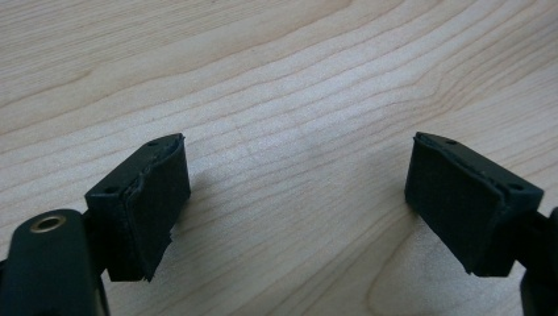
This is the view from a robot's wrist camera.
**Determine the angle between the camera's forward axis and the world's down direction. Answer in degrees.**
24

